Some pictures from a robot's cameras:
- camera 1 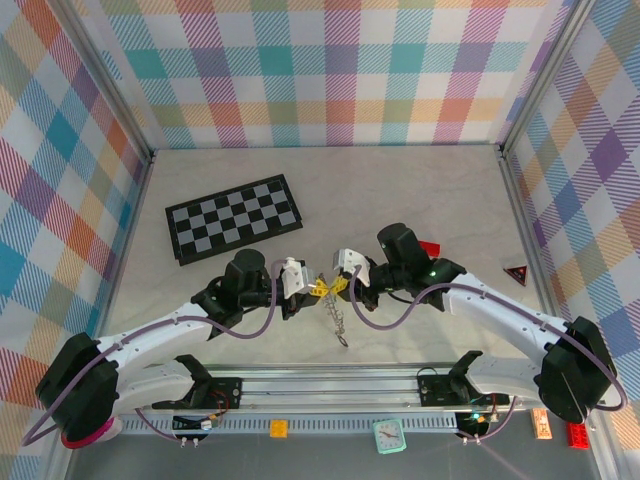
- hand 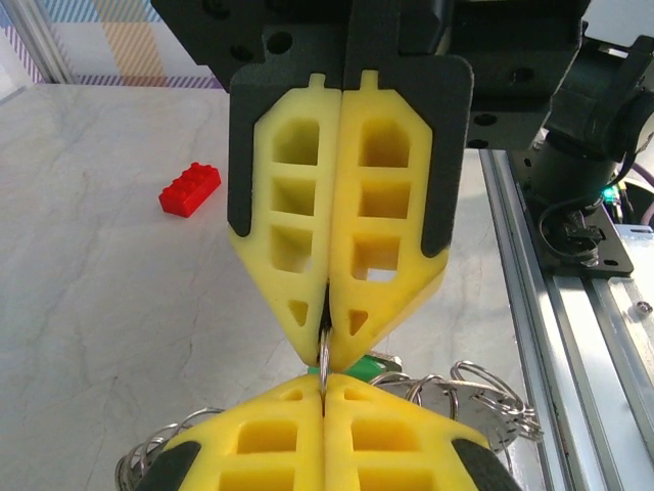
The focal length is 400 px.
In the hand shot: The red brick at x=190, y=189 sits 40.4 cm from the camera.
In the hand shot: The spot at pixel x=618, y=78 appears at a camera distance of 27.7 cm.
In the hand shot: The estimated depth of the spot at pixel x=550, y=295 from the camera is 31.8 cm.
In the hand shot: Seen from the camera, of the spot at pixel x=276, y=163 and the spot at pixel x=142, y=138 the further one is the spot at pixel x=142, y=138.
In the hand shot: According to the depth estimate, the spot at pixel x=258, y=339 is 29.9 cm from the camera.
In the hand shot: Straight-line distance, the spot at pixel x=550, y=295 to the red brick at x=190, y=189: 34.0 cm.
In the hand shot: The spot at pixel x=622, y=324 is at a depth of 29.3 cm.
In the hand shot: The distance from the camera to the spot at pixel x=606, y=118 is 28.8 cm.
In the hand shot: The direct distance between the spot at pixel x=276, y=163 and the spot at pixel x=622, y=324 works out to 31.9 cm.
